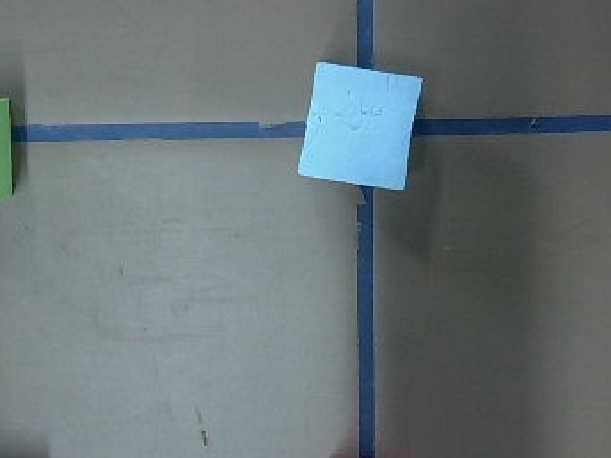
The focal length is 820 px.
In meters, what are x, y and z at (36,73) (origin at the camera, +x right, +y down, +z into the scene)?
(-0.162, -0.094, 0.493)

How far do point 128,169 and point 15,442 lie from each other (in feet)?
0.627

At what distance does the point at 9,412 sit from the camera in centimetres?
52.7

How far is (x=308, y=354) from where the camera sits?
51.7 centimetres

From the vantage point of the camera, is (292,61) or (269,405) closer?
(292,61)

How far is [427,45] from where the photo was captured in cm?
48.6

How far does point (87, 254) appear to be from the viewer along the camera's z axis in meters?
0.510

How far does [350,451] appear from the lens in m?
0.526

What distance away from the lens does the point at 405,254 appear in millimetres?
506

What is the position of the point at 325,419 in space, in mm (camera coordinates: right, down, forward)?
(13, 120, 524)

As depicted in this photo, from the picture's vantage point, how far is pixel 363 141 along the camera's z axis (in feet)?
1.446

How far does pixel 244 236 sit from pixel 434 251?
0.383ft

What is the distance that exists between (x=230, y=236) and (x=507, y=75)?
19.3 cm

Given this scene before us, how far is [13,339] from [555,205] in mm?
345

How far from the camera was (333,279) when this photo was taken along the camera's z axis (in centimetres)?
50.9

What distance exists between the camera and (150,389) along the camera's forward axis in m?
0.523

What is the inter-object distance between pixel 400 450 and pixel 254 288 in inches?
5.43

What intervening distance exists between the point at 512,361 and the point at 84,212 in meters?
0.280

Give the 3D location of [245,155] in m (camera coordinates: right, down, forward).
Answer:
(-0.036, -0.045, 0.498)
